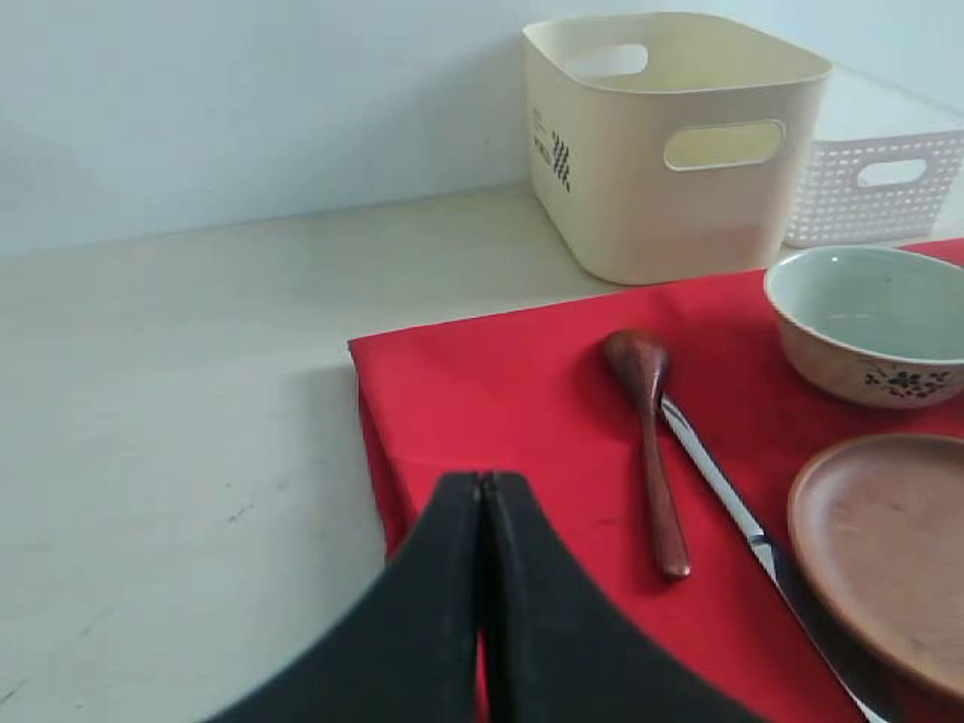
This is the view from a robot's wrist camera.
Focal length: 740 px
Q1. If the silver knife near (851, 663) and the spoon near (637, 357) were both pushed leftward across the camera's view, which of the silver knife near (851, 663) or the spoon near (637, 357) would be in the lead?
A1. the spoon

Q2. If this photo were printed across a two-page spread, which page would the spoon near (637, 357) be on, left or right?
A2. right

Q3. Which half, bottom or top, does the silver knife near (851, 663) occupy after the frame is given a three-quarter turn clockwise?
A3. top

